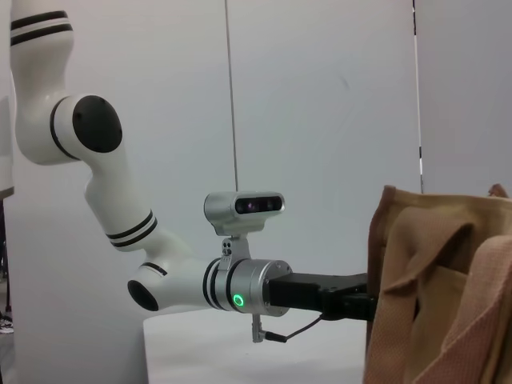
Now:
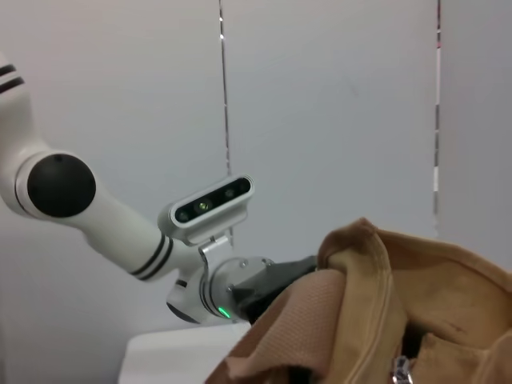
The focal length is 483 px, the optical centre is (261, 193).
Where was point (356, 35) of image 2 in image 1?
[346, 36]
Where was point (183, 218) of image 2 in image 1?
moved
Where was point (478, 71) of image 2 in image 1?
[455, 62]
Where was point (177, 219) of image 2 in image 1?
moved
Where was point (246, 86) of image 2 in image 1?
[251, 77]
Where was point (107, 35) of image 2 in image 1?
[124, 28]
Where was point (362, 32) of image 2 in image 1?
[351, 33]
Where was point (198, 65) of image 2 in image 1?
[207, 57]
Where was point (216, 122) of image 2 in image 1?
[223, 110]
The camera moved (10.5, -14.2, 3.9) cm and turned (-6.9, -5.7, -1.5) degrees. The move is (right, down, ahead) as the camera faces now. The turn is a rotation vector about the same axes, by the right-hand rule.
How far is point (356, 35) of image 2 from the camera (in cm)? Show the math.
Same point in image 1: (346, 36)
Lens distortion: small
Corrected for the turn = (346, 36) rotated by (6.9, 5.7, 1.5) degrees = (407, -33)
Shift in y = -33 - 35 = -68 px
Pixels from centre = -33 - 193 = -226 px
Depth = (focal length × move down - pixels from centre × move ahead) / shift = (483 × (-14.2) - (-226) × 3.9) / (-68) = (-6858.6 - (-881.4)) / (-68) = -5977.2 / (-68) = 87.9 cm
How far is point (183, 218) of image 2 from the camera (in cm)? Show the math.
Same point in image 1: it moved, so can't triangulate
Depth by eye ≈ 38.9 cm
